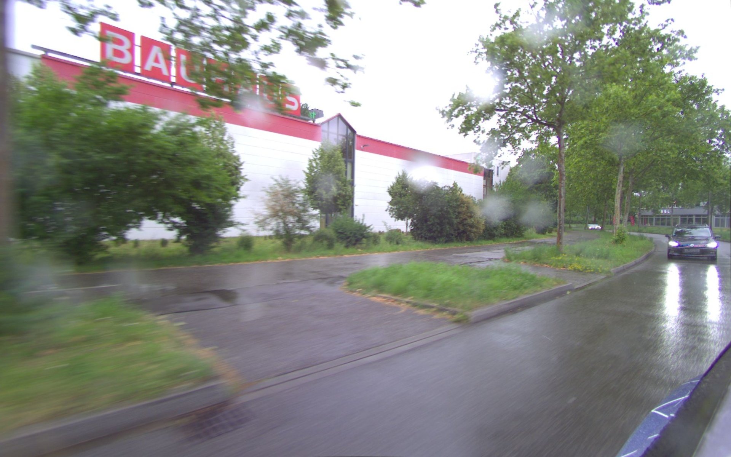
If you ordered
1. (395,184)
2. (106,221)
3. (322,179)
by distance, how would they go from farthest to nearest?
(395,184)
(322,179)
(106,221)

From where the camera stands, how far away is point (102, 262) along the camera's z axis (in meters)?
10.2

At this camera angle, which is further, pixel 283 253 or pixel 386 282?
pixel 283 253

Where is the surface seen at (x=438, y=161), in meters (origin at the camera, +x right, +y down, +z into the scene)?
(9.39, -7.25, 45.40)

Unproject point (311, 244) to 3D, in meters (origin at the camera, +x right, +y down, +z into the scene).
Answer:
(-1.99, 0.80, 15.28)

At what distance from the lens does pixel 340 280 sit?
928 centimetres

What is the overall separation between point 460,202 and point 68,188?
19.3 meters

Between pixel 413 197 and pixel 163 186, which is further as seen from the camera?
pixel 413 197

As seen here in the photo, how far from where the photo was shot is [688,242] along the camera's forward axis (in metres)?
17.6

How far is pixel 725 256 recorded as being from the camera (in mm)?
17418

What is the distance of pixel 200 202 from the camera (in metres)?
10.4

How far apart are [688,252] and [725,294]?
1165 cm

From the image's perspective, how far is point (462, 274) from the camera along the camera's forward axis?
9.37 metres

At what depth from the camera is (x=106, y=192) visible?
9.66 meters

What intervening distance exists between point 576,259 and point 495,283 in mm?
7389

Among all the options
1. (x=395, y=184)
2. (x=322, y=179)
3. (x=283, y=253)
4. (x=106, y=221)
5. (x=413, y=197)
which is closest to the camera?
(x=106, y=221)

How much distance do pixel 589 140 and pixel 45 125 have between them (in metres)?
25.4

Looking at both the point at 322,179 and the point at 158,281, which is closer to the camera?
the point at 158,281

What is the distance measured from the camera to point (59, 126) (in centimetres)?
875

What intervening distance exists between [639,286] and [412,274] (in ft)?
20.5

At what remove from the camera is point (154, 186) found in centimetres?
1008

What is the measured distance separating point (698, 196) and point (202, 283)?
284ft

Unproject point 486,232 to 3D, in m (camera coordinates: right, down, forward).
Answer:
(8.39, 0.53, 25.23)
